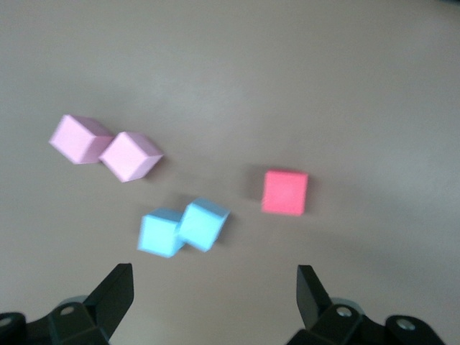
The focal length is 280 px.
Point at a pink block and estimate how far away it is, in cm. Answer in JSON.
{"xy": [80, 138], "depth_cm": 46.8}
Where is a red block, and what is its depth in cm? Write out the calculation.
Pixel: (284, 190)
Edge pixels: (282, 213), (287, 171)
Size in pixels = √((287 - 282)² + (213 - 171)²) = 42 px
True size ≈ 6.5 cm
Distance = focal length × true size / size in pixels = 280 × 6.5 / 42 = 43.3 cm
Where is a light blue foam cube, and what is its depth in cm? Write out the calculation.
Pixel: (203, 218)
Edge pixels: (183, 214), (219, 232)
Size in pixels = √((219 - 183)² + (232 - 214)²) = 40 px
True size ≈ 6.6 cm
Distance = focal length × true size / size in pixels = 280 × 6.6 / 40 = 46.2 cm
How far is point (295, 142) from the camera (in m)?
0.47
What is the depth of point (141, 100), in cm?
50.7
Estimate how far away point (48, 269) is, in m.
0.58
